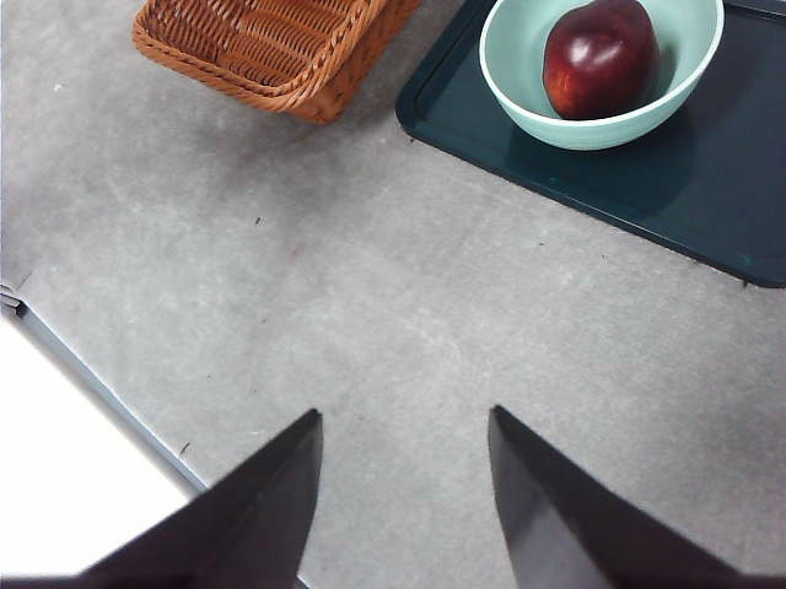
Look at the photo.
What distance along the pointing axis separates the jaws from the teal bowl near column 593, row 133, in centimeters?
18.3 cm
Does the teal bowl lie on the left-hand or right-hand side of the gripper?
right
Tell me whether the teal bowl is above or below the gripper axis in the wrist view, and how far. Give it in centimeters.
up 4.6 cm
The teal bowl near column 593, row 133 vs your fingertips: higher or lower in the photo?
higher
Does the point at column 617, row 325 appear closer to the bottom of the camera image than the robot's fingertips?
no
